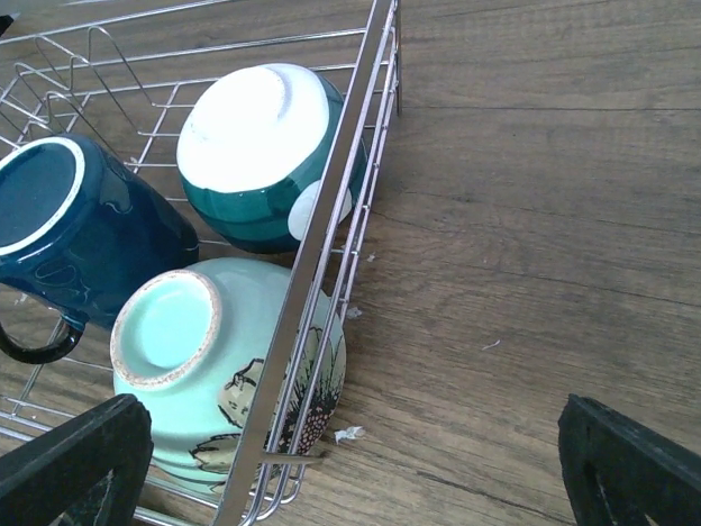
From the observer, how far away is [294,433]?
184 millimetres

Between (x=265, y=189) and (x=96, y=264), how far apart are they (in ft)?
0.310

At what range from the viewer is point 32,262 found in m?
0.199

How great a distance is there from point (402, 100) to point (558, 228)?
0.149 meters

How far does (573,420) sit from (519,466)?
0.430 feet

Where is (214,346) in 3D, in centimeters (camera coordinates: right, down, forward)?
(-5.4, 3.3, 17.3)

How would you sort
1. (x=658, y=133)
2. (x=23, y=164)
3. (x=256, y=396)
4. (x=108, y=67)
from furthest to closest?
(x=108, y=67)
(x=658, y=133)
(x=23, y=164)
(x=256, y=396)

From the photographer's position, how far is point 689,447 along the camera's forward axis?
0.185m

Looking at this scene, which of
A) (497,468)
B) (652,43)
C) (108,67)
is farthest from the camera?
(108,67)

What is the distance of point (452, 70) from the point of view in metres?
0.322

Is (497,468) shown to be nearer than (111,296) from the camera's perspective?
Yes

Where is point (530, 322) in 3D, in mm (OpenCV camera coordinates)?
(93, 31, 227)

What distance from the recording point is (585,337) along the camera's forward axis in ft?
0.707

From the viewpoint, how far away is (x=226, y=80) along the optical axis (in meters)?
0.241

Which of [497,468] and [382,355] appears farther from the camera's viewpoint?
[382,355]

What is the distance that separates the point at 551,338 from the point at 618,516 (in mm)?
152

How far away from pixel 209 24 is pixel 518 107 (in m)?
0.337

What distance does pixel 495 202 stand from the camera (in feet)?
0.862

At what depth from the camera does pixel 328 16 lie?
396mm

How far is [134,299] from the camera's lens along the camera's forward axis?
19.2 centimetres

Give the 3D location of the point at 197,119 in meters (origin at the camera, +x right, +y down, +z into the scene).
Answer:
(-0.083, -0.078, 0.236)

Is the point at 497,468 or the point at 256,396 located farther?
the point at 497,468

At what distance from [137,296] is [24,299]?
23.1 cm
